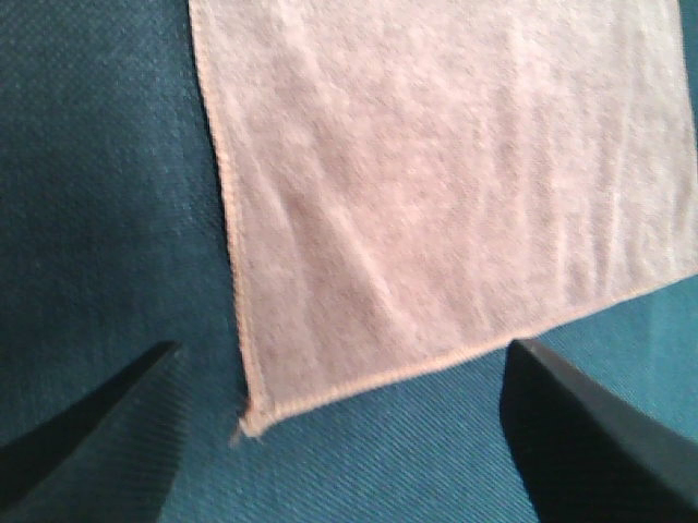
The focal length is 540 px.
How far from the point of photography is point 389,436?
0.192 metres

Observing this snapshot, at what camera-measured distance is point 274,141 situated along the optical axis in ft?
0.564

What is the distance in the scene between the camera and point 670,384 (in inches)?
12.34

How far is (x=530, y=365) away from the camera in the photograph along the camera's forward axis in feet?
0.344

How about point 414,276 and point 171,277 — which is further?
point 414,276

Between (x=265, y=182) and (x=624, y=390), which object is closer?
(x=265, y=182)

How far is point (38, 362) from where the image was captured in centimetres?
13.2

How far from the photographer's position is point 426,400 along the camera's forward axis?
0.204 meters

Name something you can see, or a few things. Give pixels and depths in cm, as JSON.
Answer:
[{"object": "towel", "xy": [436, 185], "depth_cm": 21.3}]

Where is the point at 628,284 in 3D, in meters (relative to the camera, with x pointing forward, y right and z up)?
(0.293, 0.152, -0.026)

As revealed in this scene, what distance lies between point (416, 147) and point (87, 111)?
115 millimetres

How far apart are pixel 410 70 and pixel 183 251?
0.113 meters

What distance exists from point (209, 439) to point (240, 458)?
12 millimetres

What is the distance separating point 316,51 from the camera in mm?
183

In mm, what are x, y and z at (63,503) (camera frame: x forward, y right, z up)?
(68, -35, -33)

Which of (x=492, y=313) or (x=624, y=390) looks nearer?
(x=492, y=313)

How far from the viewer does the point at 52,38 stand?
13.7 cm
